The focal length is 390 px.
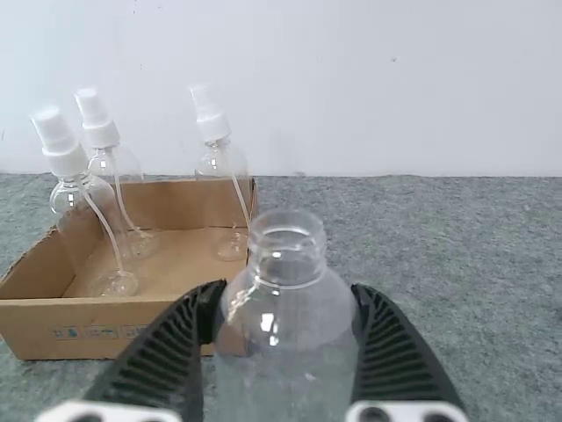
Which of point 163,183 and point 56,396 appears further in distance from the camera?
point 163,183

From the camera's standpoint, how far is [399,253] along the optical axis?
0.350 meters

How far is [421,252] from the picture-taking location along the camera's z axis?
350mm

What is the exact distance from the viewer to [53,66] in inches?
17.60

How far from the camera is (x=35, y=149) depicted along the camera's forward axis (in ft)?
1.647

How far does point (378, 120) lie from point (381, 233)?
14.2 cm

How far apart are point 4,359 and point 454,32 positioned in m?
0.471

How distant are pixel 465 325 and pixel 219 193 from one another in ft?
0.698

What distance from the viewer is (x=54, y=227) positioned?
1.045ft

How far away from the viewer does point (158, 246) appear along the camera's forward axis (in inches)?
14.53

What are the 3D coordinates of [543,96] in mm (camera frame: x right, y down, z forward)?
(267, -121, 418)

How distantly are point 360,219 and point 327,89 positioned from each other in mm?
149

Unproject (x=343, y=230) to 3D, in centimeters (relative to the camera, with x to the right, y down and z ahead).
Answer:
(5.3, 1.9, 38.4)

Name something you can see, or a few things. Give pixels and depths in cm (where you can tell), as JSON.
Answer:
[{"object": "plain white wall", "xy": [395, 79], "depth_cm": 42.3}, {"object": "uncapped bottle", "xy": [285, 272]}]

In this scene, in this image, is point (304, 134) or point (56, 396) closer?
point (56, 396)

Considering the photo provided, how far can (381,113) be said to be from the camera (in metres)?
0.443

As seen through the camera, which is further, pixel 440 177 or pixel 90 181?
pixel 440 177

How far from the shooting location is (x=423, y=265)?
1.099ft
